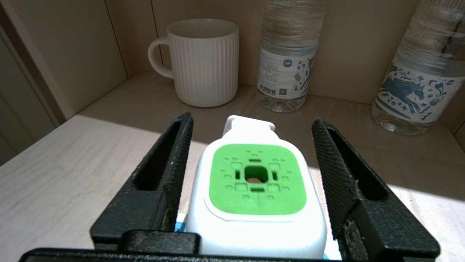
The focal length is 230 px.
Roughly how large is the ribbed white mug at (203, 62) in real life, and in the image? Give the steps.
True size ~ 12.6 cm
Opposite edges: (149, 61), (238, 63)
Size in the image = sqrt((238 - 149)**2 + (63 - 61)**2) = 89 px
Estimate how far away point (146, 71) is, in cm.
41.0
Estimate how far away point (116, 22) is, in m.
0.34
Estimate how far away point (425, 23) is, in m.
0.22
